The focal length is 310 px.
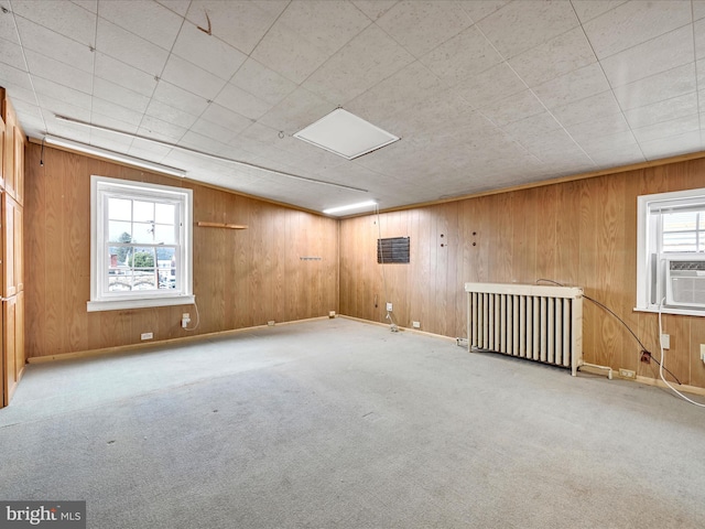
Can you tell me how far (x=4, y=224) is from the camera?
255 cm

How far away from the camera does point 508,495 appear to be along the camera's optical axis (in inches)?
61.0

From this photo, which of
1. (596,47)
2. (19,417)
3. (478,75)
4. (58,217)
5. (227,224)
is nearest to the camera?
(596,47)

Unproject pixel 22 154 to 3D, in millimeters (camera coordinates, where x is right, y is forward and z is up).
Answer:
(-3611, 3365, 1199)

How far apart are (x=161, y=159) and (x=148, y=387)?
274 cm

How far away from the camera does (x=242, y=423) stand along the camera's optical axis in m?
2.24

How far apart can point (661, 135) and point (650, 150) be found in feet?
1.25

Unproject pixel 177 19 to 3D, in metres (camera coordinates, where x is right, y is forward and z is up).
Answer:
(-0.92, 1.61, 1.29)

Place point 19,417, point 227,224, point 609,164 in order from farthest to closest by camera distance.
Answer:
point 227,224
point 609,164
point 19,417

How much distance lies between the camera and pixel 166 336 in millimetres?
4523

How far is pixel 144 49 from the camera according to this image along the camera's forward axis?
6.16 feet

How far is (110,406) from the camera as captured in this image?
2.50 metres

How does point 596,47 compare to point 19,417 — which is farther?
point 19,417

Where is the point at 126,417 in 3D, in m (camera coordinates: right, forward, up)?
(-1.71, 2.32, -1.15)

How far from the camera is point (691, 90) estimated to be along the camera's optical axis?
1.87 m

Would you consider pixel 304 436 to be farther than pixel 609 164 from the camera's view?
No

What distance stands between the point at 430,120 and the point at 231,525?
280 cm

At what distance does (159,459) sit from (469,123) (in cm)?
317

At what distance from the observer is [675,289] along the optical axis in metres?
2.93

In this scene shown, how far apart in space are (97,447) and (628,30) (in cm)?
371

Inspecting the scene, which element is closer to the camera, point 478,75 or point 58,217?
point 478,75

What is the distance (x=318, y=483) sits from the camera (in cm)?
163

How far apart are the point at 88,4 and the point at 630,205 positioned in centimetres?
458
